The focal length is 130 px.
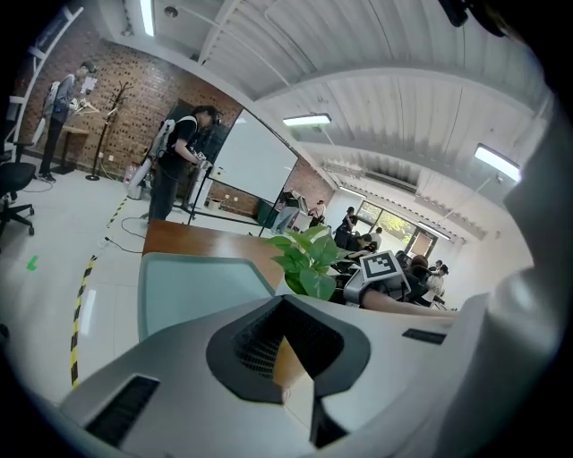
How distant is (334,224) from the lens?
223.22 inches

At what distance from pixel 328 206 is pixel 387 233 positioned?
2.746 metres

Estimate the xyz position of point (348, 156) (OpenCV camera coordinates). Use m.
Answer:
(1.858, -2.085, 3.510)

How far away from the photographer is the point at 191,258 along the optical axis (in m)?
0.335

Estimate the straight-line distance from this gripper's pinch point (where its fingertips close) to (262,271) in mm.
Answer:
421

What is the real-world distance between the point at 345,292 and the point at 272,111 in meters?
4.036

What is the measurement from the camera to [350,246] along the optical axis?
7.943 feet

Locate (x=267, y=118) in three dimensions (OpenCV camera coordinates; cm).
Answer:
(-46.7, -281.0, 290.9)

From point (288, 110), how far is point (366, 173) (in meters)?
2.665

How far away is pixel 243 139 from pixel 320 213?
12.848 feet

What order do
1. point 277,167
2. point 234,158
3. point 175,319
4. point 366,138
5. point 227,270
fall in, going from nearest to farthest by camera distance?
point 175,319 → point 227,270 → point 234,158 → point 277,167 → point 366,138

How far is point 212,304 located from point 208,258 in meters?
0.153

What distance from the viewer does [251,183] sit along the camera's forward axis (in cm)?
175.2

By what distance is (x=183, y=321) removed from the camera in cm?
19.4

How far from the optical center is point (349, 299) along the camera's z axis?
204 mm

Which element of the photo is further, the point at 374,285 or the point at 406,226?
the point at 406,226

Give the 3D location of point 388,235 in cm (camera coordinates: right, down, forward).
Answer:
(400.6, 31.5, 455.3)

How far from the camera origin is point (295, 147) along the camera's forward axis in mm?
3867

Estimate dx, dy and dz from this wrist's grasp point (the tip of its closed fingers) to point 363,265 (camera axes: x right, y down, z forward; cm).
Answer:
(13.2, 1.5, 11.1)

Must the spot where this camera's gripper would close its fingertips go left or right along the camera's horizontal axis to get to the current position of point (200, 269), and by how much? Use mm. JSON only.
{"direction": "left", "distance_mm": 246}

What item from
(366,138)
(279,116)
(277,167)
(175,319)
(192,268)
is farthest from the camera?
(279,116)

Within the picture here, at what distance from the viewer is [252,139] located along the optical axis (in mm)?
1485

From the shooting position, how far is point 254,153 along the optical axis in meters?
1.588

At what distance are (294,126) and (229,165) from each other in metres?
3.010

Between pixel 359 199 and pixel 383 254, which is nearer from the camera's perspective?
pixel 383 254

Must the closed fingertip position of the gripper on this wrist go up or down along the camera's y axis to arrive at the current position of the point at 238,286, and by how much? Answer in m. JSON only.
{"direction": "down", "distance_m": 0.119}

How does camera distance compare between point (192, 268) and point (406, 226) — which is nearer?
point (192, 268)
